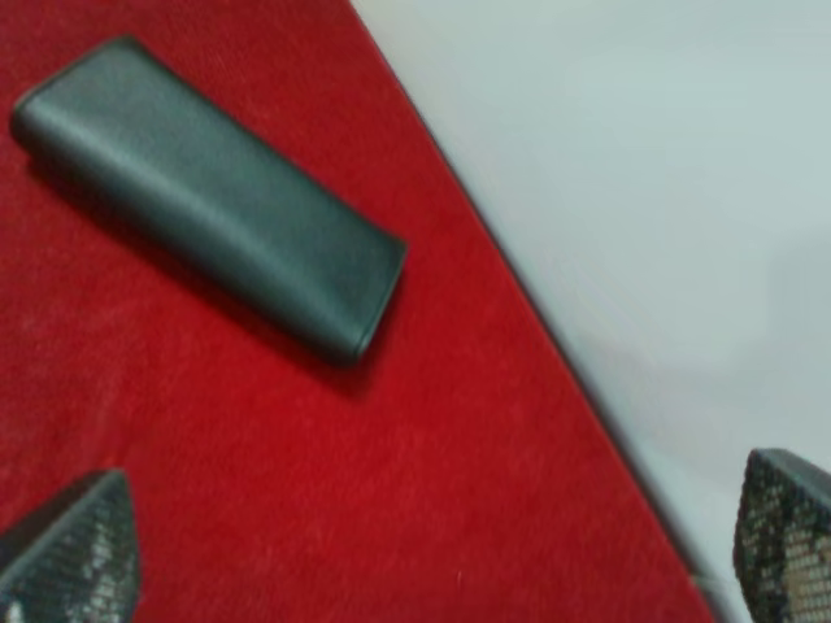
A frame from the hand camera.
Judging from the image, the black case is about 17 cm long.
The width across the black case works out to 7 cm.
